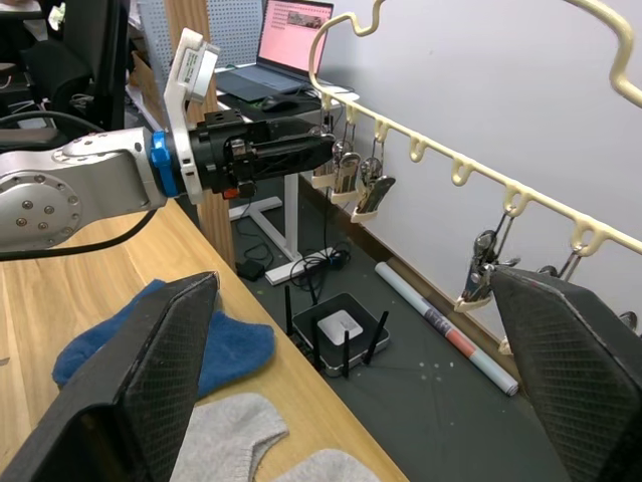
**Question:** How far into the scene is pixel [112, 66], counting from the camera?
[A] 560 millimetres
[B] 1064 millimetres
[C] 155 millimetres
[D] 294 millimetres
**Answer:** B

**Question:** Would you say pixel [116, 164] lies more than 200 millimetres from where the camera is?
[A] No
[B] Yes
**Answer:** B

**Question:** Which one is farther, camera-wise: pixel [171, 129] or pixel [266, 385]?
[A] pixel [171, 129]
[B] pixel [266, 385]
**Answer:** B

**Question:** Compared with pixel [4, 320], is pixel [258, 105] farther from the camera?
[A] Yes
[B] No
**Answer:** A

